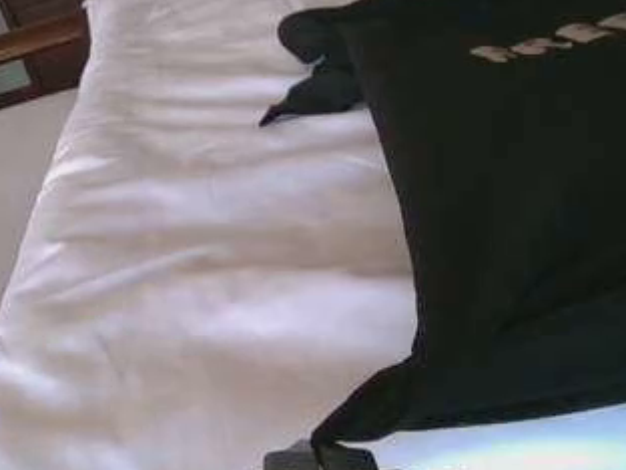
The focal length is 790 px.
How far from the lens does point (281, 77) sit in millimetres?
746

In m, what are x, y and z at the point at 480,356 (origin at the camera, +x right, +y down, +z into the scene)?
(0.063, 0.046, 0.299)

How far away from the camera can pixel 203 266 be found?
0.451 meters

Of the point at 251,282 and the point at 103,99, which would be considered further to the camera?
the point at 103,99

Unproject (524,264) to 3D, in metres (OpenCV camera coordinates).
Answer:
(0.091, 0.013, 0.349)

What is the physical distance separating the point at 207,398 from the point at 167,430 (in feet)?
0.074

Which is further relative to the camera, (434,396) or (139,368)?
(139,368)

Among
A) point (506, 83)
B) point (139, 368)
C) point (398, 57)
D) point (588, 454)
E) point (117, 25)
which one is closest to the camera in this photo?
point (588, 454)

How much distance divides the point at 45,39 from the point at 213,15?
81.8cm

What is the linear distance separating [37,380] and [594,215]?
282 millimetres

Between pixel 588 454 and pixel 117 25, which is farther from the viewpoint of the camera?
pixel 117 25

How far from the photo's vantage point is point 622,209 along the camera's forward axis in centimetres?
37.3

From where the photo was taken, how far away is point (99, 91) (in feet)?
2.962

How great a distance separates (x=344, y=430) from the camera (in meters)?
0.285

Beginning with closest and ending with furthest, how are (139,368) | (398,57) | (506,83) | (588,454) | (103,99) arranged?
(588,454) < (139,368) < (506,83) < (398,57) < (103,99)

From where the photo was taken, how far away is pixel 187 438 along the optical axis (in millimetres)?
318

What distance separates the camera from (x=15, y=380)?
0.397 m

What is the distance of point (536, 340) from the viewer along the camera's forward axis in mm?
301

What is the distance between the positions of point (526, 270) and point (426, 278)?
1.72 inches

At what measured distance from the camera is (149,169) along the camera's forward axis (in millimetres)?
617

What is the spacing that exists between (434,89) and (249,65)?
337mm

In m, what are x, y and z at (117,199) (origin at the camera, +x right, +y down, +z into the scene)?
(-0.143, -0.025, 0.573)

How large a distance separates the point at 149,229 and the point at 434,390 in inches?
11.01
